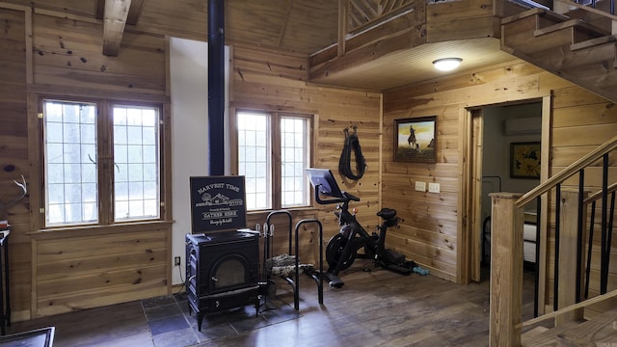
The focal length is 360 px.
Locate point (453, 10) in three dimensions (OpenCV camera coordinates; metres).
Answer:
(1.20, -1.35, 2.97)

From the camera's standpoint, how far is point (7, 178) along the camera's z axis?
10.9 ft

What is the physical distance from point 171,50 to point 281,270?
2.68 metres

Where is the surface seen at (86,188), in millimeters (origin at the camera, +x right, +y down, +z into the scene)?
(-2273, 153, 3662)

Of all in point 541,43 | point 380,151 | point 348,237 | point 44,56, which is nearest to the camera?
point 541,43

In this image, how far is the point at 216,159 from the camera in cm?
368

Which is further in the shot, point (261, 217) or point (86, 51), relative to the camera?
point (261, 217)

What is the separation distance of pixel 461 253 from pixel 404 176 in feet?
4.19

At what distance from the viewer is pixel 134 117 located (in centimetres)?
387

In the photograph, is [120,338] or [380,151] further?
[380,151]

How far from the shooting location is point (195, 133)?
4.09m

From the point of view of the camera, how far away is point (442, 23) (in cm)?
300

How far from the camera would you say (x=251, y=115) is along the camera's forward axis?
4.52 meters

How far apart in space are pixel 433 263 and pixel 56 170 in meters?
4.45

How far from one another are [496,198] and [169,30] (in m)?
3.64

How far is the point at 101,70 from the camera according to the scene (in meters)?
3.65

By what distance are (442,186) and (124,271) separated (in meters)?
3.80

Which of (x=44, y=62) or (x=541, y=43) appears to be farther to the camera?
(x=44, y=62)

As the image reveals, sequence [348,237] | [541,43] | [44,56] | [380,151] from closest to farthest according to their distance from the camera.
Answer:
[541,43] < [44,56] < [348,237] < [380,151]

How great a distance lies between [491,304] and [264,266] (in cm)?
218

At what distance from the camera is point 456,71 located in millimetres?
4242

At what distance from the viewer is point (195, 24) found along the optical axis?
405 cm

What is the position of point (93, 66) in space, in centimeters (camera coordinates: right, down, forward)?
(-217, -109, 362)
